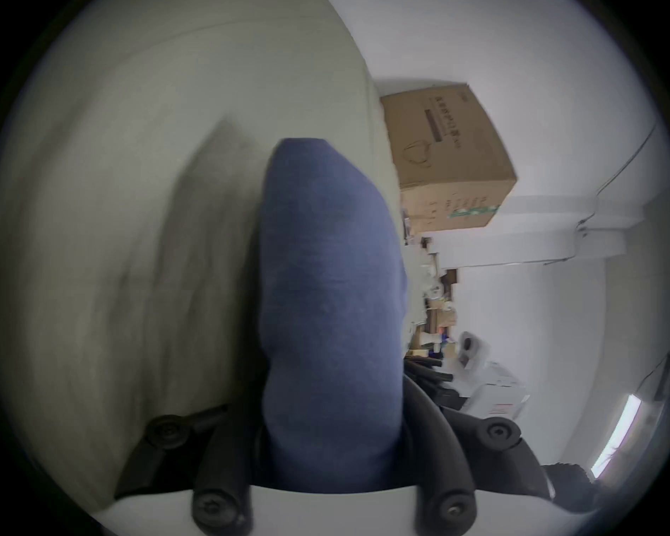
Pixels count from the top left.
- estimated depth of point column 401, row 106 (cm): 72.5
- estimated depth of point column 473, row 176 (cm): 55.3
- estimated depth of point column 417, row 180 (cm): 65.5
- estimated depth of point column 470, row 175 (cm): 55.7
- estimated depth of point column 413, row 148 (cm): 67.5
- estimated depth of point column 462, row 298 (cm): 271.7
